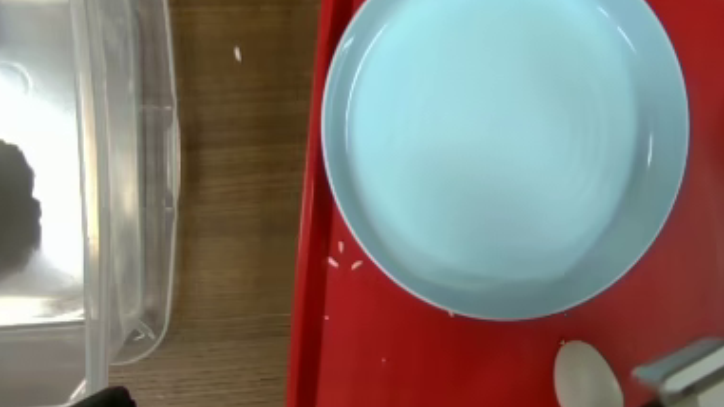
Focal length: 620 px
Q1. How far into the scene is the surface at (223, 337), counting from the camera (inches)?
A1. 12.3 in.

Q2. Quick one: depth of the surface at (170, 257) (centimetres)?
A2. 30.6 cm.

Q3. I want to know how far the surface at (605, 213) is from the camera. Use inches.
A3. 12.4 in.

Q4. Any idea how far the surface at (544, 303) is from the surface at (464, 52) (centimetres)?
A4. 13.5 cm.

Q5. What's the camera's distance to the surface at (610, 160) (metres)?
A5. 0.313 m.

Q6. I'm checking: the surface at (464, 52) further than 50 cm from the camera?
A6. No.

